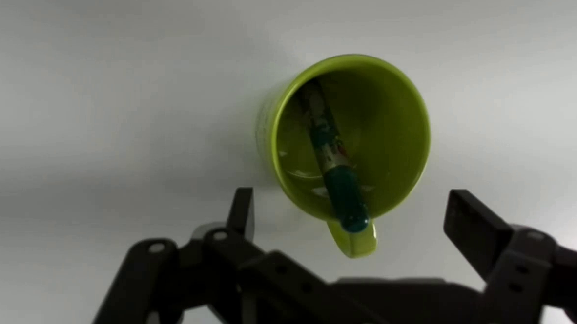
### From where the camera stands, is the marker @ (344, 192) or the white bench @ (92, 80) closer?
The marker is closest.

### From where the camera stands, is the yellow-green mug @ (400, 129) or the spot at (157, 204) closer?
The yellow-green mug @ (400, 129) is closest.

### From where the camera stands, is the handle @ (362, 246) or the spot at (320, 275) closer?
The handle @ (362, 246) is closest.

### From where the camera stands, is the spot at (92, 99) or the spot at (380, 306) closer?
The spot at (380, 306) is closest.

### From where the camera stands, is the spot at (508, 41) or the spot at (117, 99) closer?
The spot at (117, 99) is closest.

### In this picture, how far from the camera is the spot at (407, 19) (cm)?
I'd estimate 27.2 centimeters.

